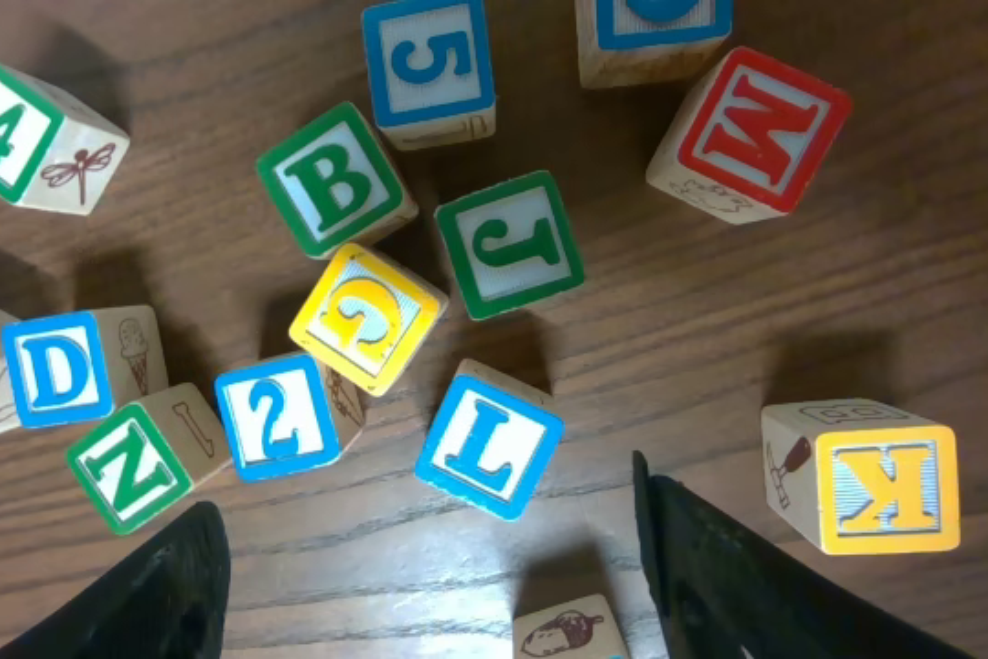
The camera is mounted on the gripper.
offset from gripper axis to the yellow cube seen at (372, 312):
0.5 inches to the left / 0.5 inches up
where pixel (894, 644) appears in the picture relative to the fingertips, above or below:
below
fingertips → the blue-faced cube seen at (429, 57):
4.4 inches
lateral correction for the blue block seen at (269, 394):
1.5 inches to the left
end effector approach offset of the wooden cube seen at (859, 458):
1.7 inches
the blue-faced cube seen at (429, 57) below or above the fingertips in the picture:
above
